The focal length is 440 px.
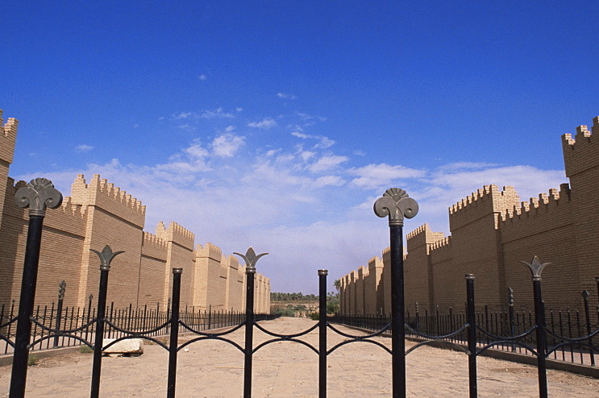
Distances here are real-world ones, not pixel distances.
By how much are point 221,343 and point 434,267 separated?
573 inches

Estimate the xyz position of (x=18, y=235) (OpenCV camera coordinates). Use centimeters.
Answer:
(-921, 121, 1419)

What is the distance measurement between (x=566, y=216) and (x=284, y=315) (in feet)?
148

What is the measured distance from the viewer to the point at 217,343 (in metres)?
16.3

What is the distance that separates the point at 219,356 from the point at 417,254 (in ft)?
63.6

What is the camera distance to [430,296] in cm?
2625

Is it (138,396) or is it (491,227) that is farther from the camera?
(491,227)

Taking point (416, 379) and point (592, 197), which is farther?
point (592, 197)

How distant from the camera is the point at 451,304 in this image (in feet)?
76.0

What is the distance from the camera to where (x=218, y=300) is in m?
34.9

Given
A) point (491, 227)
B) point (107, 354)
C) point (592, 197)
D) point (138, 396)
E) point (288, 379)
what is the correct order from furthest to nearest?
point (491, 227) > point (592, 197) > point (107, 354) > point (288, 379) > point (138, 396)

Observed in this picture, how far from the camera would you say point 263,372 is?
29.8ft

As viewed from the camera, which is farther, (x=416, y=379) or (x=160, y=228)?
(x=160, y=228)

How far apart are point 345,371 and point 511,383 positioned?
10.5 feet

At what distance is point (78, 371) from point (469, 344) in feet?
27.1

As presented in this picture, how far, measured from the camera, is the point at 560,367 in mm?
9354

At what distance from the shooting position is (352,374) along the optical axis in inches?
356

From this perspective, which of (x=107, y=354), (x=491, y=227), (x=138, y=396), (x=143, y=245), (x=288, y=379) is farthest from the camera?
(x=143, y=245)

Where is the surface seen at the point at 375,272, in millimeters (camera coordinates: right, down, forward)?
(6167, 6063, 35973)

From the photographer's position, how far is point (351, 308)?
50418 mm

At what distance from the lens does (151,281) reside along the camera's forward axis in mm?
24452

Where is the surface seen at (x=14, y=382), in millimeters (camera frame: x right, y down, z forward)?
(-1859, 1199, 2798)

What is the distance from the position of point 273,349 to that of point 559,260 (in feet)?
33.1
